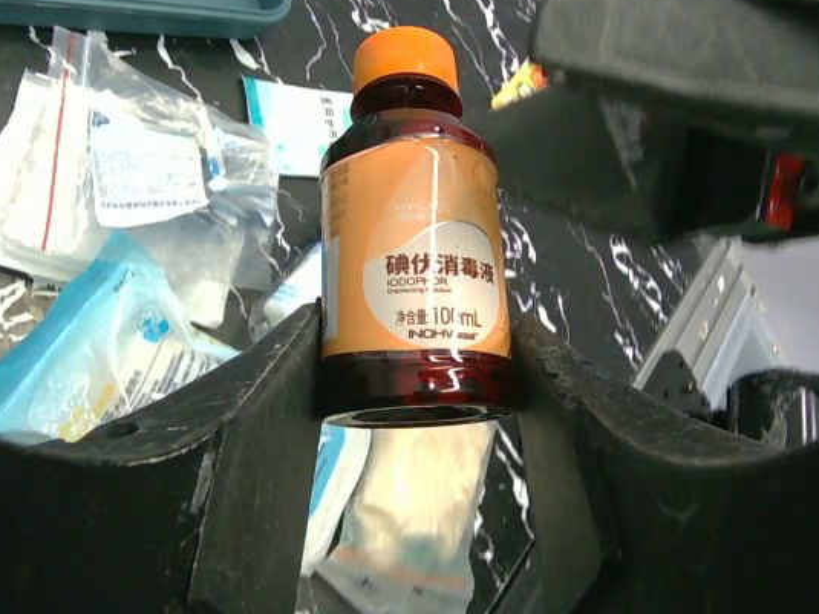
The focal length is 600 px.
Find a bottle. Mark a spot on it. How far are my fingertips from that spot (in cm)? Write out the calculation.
Where the fingertips would meet: pixel (419, 327), depth: about 14.9 cm
Bottle: pixel (415, 308), depth: about 11.7 cm
Forward = object depth - fingertip depth = 11.7 - 14.9 = -3.2 cm
Right of the fingertips: about 0.0 cm
Down from the fingertips: about -0.8 cm
Straight-line distance = sqrt(forward^2 + right^2 + down^2) = sqrt((-3.2)^2 + 0.0^2 + (-0.8)^2) = 3.3 cm
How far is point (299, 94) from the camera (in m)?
0.352
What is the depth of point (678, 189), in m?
0.189
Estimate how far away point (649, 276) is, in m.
0.538
